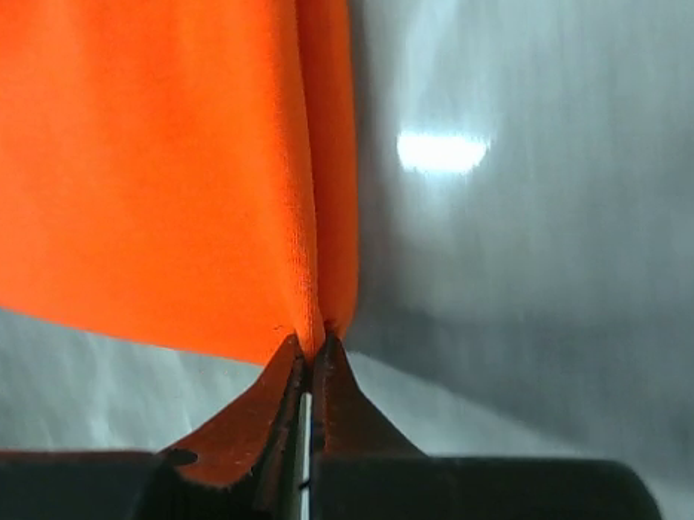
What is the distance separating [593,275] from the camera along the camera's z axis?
11.5cm

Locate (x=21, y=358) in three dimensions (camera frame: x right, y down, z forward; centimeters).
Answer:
(-15.0, 4.6, 26.3)

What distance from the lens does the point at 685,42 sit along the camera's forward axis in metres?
0.09

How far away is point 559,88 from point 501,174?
0.02 metres

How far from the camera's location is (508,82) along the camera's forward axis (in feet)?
0.35

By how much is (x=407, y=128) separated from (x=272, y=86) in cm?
2.8

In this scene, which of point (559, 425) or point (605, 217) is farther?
point (559, 425)

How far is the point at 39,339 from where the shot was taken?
244 mm

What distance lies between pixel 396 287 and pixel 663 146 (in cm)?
6.3

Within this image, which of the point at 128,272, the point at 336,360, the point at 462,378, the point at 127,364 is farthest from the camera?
the point at 127,364

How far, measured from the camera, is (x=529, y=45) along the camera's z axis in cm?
10.3

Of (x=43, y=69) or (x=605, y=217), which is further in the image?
(x=43, y=69)

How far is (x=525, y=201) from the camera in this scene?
0.12m

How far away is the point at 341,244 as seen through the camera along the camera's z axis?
0.14 meters

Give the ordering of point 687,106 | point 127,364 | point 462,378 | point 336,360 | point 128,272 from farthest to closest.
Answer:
point 127,364 → point 128,272 → point 462,378 → point 336,360 → point 687,106

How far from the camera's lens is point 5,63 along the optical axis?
6.38 inches

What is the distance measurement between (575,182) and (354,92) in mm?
48

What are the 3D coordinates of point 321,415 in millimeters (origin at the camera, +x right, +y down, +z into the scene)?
(-4, 24, 91)

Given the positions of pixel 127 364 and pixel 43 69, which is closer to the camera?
pixel 43 69

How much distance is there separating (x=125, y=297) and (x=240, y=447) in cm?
11.8

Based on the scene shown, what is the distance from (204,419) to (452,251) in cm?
12.4

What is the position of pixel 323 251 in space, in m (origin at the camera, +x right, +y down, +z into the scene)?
(-0.006, -0.002, 0.135)

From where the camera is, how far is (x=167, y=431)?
22.4 cm
